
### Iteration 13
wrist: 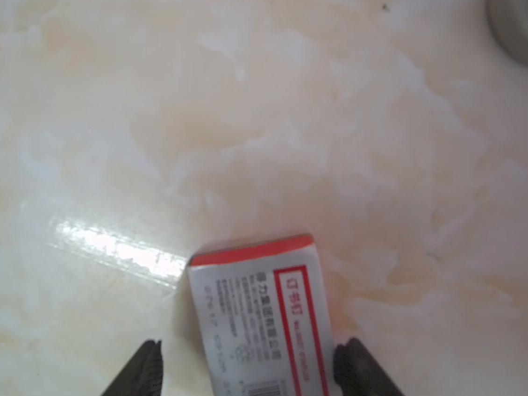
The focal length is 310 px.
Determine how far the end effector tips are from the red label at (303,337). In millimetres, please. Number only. 19

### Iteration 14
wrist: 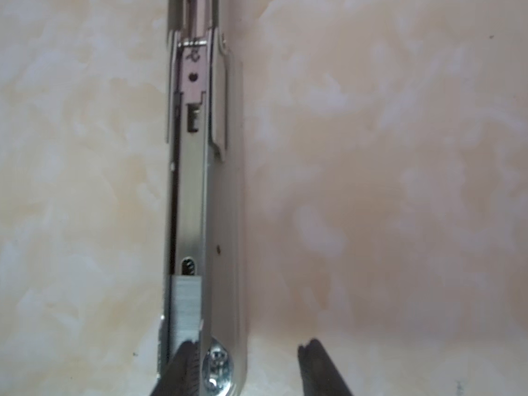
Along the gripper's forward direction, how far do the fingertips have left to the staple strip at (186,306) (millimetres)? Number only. 23

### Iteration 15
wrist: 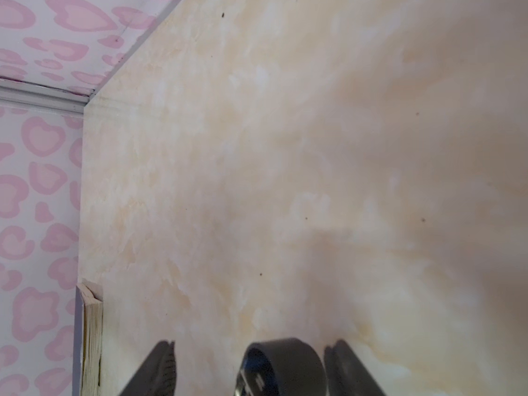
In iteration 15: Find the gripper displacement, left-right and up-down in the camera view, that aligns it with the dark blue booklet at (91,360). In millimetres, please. left 206, then down 302
